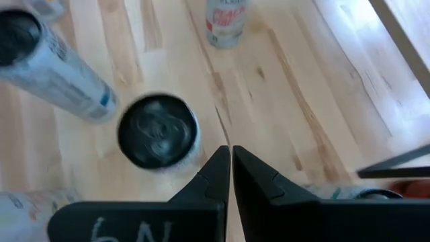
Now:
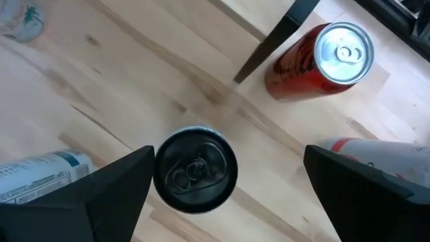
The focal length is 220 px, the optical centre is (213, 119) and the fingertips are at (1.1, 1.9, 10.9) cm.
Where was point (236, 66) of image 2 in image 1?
[365, 162]
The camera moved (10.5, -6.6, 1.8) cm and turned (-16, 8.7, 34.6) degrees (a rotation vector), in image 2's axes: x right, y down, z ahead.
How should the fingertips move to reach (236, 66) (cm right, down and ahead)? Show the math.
Same point in image 1: (365, 162)
Lens distortion: small
Corrected for the turn = (365, 162) rotated by (16, -8.7, -34.6) degrees = (306, 23)
Parallax in x = 306 − 236 = 70 px
Pixels from centre = 306 − 213 = 93 px
Depth = (focal length × move right − pixels from centre × move ahead) ÷ parallax = (220 × 10.5 − 93 × 1.8) ÷ 70 = (2310 − 167.4) ÷ 70 = 2142.6 ÷ 70 = 30.6 cm
Right of the camera = (x − centre x) × depth ÷ focal length = (236 − 213) × 30.6 ÷ 220 = 3.2 cm
Down from the camera = (y − centre y) × depth ÷ focal length = (66 − 119) × 30.6 ÷ 220 = -7.4 cm
From the fingertips = (right, down, depth) − fingertips = (3.2, -7.4, 30.6) − (1.1, 1.9, 10.9) = (2.1, -9.3, 19.7) cm
Between the fingers? no
